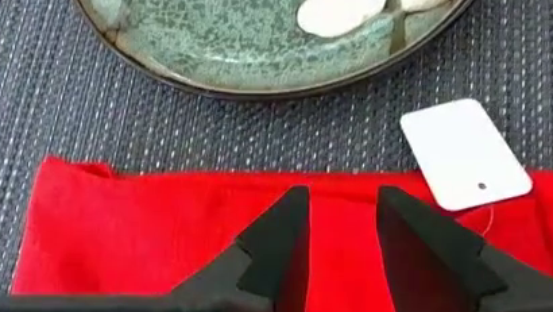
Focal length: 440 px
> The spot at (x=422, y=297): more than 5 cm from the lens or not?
Yes.
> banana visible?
No.
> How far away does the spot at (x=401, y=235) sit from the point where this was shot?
8.7 cm.
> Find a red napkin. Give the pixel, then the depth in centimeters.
(x=140, y=218), 18.2 cm
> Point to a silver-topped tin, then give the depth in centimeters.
Not in this picture.
